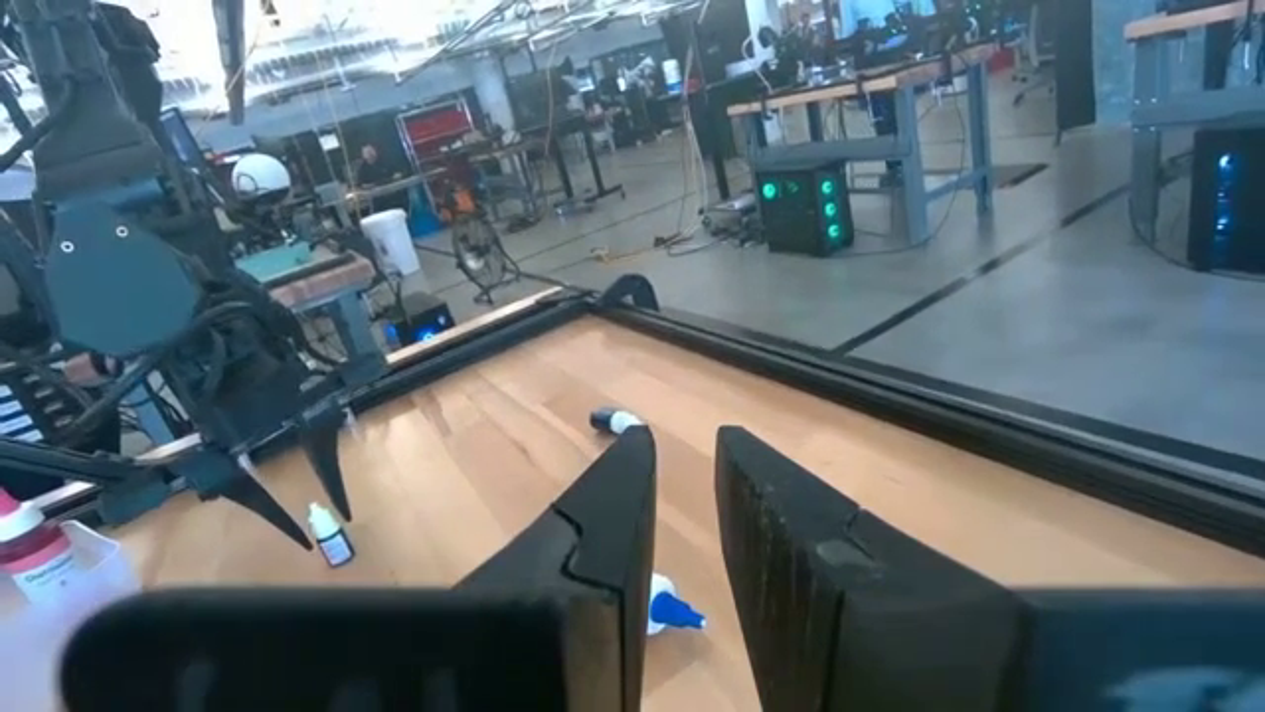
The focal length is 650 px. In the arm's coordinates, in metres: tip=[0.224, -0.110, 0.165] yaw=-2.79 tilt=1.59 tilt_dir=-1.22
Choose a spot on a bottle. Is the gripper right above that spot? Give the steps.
Bottle: at (329, 533)
Where the gripper would land: below the image
Gap right in the image ≈ -0.266 m
Gap up in the image ≈ 0.279 m
Image right, in the arm's axes = (cos(yaw), sin(yaw)) = (cos(-2.79), sin(-2.79)) = (-0.939, -0.344)
Image up, in the arm's axes = (-sin(yaw), cos(yaw)) = (0.344, -0.939)
Move = gap right · image right + gap up · image up = -0.266 · (-0.939, -0.344) + 0.279 · (0.344, -0.939) = (0.346, -0.170) m
Target = tip + move = (0.224, -0.110) + (0.346, -0.170) = (0.570, -0.280) m
Distance to move = √(0.346² + (-0.170)²) = 0.386 m
Lined up (within 0.02 m)? 0.386 ≥ 0.02, so no
